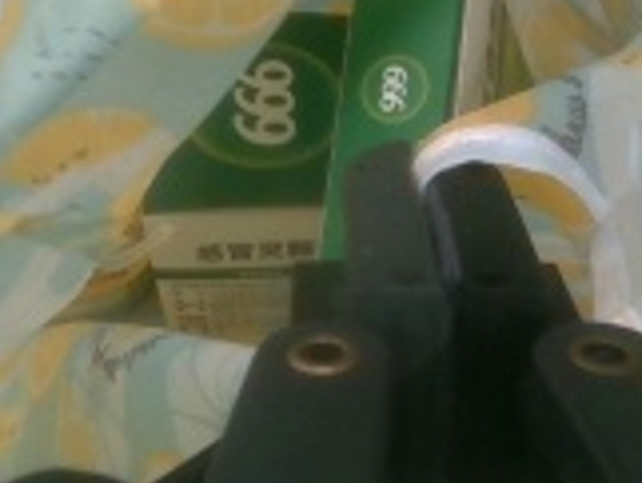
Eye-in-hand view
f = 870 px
### By how much does the camera's distance to the spot at <181, 37> exceed its distance to the spot at <432, 301>, in cm?
Roughly 6.0 centimeters

### Depth estimate for the spot at <616, 389>, please. Report lengths in cm.
Roughly 6.6 centimeters

### what depth is the spot at <41, 13> at
Report lengths in cm.
Roughly 12.9 centimeters

### If you stretched a string from the spot at <488, 385> straight to the spot at <41, 13>, how long would it be, in cm?
Roughly 9.0 centimeters

### Is the spot at <488, 385> farther from the camera than the spot at <117, 105>?
No

